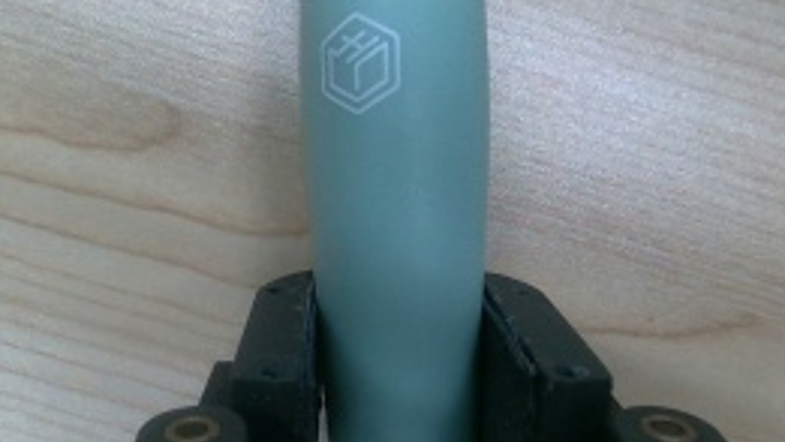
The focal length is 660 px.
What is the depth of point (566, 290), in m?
0.11
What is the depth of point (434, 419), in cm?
8.3
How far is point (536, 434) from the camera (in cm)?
7.3
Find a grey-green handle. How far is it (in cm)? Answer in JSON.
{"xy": [392, 7], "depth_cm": 6.9}
